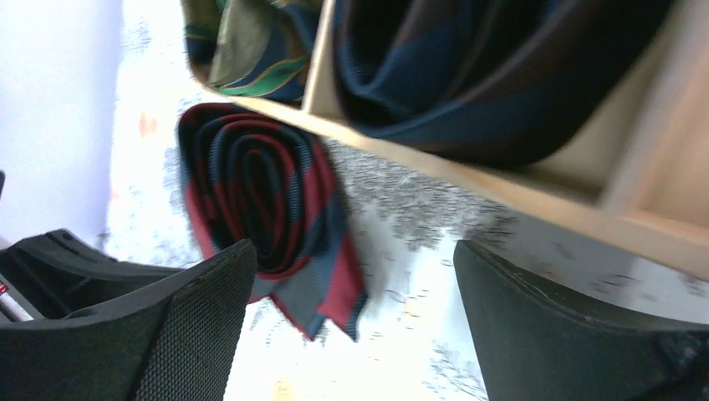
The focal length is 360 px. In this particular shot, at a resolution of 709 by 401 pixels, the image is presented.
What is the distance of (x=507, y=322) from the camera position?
10.0cm

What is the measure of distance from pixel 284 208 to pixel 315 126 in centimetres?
7.3

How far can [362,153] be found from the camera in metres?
0.190

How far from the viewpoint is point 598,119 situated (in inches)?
4.50

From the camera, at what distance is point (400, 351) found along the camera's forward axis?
0.578 ft

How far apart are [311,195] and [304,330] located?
8.7cm

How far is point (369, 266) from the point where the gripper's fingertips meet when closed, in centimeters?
4.2

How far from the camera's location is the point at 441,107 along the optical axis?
0.267ft

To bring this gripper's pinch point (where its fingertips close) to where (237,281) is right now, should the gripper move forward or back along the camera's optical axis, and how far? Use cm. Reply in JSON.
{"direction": "back", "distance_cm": 2.2}

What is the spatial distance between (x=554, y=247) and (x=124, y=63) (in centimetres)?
56.2

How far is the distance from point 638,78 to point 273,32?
12.7 centimetres

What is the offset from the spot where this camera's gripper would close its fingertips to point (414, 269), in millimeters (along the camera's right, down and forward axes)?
(27, 12, 20)

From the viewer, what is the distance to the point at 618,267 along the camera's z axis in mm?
116

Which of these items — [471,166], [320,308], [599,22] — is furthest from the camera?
[320,308]

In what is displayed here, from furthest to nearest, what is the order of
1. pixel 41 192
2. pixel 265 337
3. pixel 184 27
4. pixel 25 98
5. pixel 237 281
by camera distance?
1. pixel 41 192
2. pixel 25 98
3. pixel 265 337
4. pixel 184 27
5. pixel 237 281

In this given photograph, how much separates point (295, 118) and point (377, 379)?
13.6cm

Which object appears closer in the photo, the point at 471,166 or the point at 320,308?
the point at 471,166

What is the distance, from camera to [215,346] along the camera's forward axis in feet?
0.353

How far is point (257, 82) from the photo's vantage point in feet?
0.499

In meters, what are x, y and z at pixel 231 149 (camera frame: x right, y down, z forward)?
(-0.064, -0.028, 0.183)

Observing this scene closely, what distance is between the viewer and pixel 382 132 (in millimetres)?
90

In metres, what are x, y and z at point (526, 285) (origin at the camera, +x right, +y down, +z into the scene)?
(0.044, 0.021, 0.095)

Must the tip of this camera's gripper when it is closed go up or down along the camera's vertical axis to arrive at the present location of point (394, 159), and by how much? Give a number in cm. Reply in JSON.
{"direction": "up", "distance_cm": 3.3}

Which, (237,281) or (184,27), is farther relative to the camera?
(184,27)

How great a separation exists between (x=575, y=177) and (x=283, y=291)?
17.2cm

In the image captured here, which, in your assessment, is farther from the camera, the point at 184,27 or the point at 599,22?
the point at 184,27

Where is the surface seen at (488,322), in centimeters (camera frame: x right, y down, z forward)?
(4.1, 3.7, 11.4)
